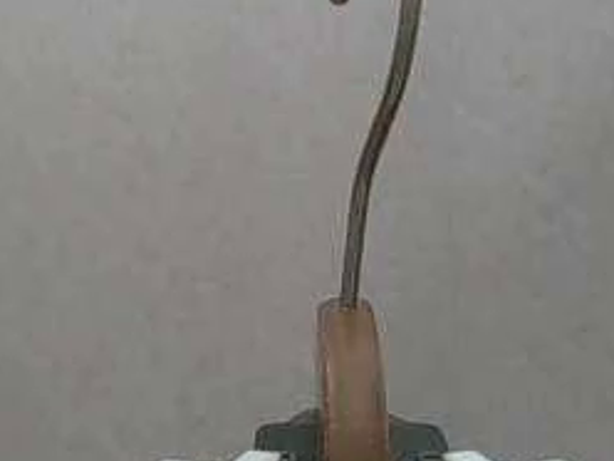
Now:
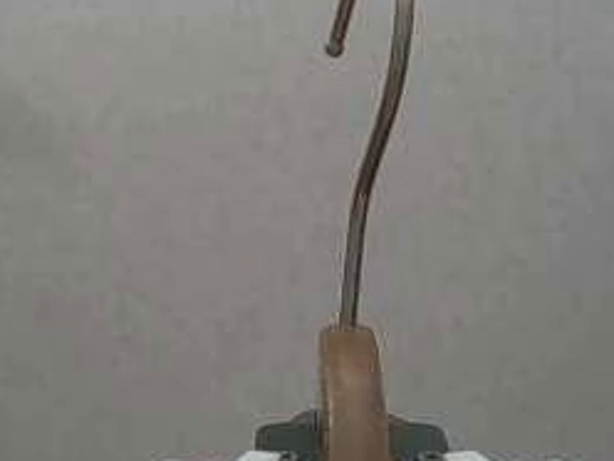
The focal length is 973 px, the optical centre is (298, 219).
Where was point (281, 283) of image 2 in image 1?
[138, 319]
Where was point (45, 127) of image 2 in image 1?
out of view
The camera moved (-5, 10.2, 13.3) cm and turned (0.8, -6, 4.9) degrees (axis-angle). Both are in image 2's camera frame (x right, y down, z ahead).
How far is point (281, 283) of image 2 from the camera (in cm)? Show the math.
Same point in image 1: (138, 319)
Lens distortion: small
Corrected for the turn = (138, 319) rotated by (-0.8, 6, -4.9) degrees = (251, 340)
Disparity in y = 340 - 283 = 57 px
Pixels from centre = 340 - 219 = 121 px
Depth = (focal length * move down - pixels from centre * move ahead) / disparity = (973 * 10.2 - 121 * 13.3) / 57 = (9924.6 - 1609.3) / 57 = 8315.3 / 57 = 145.9 cm
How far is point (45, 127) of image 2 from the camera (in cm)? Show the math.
Same point in image 1: out of view, so can't triangulate
Depth: about 151.3 cm
